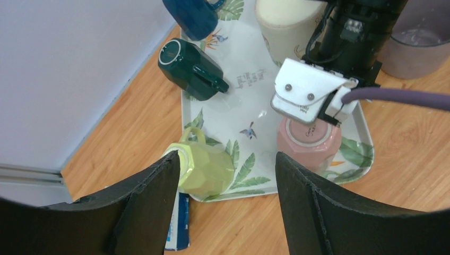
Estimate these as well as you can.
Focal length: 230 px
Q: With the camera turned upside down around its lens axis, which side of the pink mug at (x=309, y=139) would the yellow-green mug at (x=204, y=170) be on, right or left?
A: right
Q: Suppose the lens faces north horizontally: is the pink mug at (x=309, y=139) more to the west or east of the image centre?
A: east
